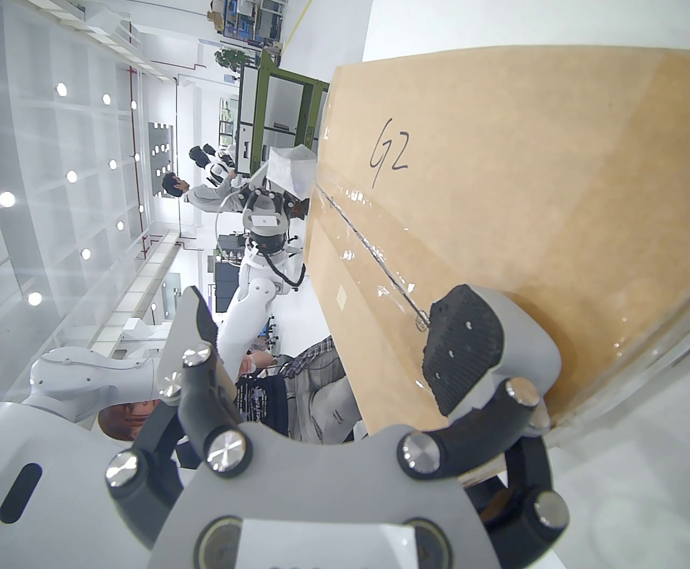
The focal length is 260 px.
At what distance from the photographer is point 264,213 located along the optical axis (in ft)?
1.311

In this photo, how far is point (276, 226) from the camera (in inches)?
16.14

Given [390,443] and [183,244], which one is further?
[183,244]

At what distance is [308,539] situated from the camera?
0.046 metres

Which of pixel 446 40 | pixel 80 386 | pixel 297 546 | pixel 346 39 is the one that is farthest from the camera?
pixel 346 39

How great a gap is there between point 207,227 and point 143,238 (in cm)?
159.6

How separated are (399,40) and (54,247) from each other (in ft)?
20.794

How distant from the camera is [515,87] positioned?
115 millimetres

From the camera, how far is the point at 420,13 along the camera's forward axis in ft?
1.220

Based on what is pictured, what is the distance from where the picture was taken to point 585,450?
0.621 ft

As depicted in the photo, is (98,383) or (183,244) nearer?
(98,383)

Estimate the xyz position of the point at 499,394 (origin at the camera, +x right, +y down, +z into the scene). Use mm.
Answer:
(44, 32, 68)

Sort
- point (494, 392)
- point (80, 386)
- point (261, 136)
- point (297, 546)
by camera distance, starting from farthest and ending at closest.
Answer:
point (261, 136) → point (80, 386) → point (494, 392) → point (297, 546)

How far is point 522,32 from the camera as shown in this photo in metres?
0.226

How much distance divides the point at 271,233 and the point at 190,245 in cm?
661.4

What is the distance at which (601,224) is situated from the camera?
87 millimetres

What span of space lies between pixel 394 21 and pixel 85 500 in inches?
34.43

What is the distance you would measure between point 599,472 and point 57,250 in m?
6.636

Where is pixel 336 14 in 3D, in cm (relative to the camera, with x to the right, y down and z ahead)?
(-1.3, -258.6, 234.9)

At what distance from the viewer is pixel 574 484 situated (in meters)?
0.193

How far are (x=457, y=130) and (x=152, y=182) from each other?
749.6cm

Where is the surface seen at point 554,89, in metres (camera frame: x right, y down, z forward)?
(0.092, -0.080, 0.099)

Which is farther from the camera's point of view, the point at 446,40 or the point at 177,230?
the point at 177,230
